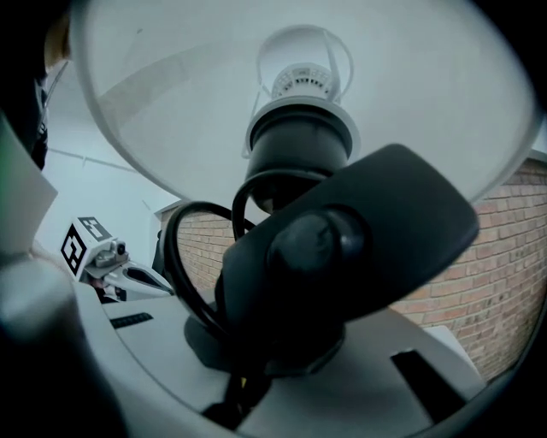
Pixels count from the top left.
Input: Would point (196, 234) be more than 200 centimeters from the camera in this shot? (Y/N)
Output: N
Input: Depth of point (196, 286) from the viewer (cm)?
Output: 101.6 centimeters
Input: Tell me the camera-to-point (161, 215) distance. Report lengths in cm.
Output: 186.5 centimeters
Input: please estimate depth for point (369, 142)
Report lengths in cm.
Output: 32.8 centimeters
